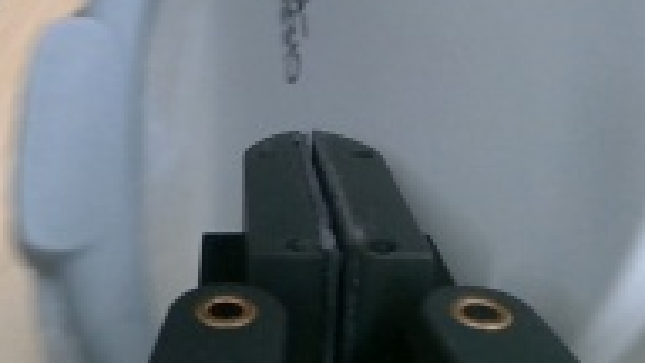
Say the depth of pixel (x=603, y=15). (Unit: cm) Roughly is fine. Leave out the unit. 8
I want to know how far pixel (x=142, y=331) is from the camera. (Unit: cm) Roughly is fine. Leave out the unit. 16
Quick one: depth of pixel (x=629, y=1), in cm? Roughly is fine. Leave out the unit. 8
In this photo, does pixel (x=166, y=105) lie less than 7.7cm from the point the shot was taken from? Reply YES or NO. NO
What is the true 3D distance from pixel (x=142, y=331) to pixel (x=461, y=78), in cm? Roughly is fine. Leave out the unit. 9
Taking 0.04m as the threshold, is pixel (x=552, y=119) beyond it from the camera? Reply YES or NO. YES
